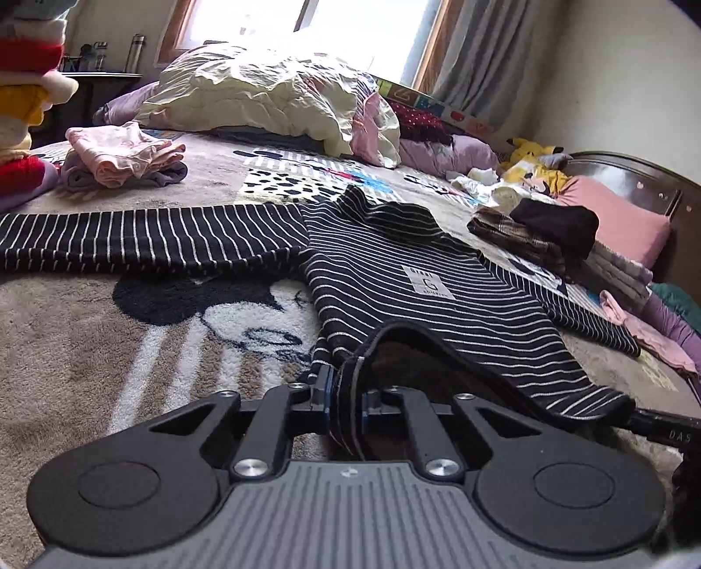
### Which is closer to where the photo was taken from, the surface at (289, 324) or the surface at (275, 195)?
surface at (289, 324)

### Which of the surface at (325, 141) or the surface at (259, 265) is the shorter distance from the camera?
surface at (259, 265)

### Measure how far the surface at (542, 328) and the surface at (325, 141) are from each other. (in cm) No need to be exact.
89

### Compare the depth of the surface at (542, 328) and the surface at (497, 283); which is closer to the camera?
surface at (542, 328)

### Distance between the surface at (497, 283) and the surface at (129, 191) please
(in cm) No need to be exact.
49

